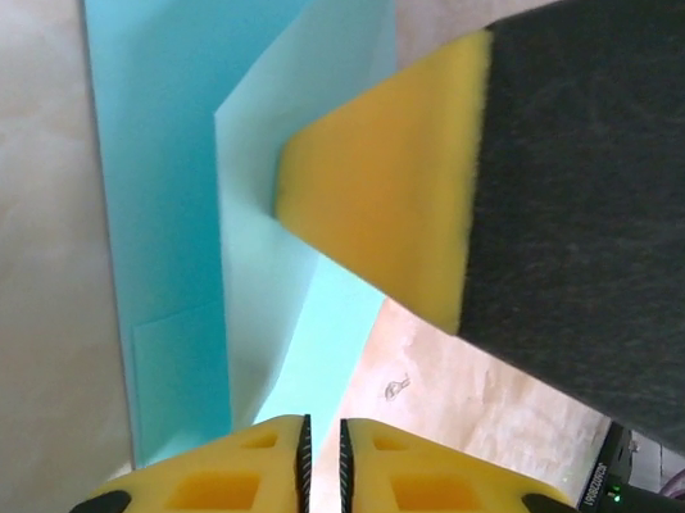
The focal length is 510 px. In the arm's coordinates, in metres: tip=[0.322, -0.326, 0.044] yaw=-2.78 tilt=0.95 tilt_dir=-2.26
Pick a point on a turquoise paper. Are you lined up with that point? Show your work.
Turquoise paper: pixel (181, 16)
Where the gripper would land, going straight down: (228, 408)
Error right in the picture: about -0.013 m
Error up in the picture: about 0.081 m
Picture right, in the arm's axes = (cos(yaw), sin(yaw)) = (cos(-2.78), sin(-2.78)) = (-0.935, -0.354)
Picture up, in the arm's axes = (-sin(yaw), cos(yaw)) = (0.354, -0.935)
Move = error right * picture right + error up * picture up = -0.013 * (-0.935, -0.354) + 0.081 * (0.354, -0.935) = (0.041, -0.071) m
New position = tip + move = (0.322, -0.326) + (0.041, -0.071) = (0.363, -0.397) m
Length of the move = sqrt(0.041^2 + (-0.071)^2) = 0.082 m
Lined up (within 0.02 m)? 0.082 >= 0.02, so no
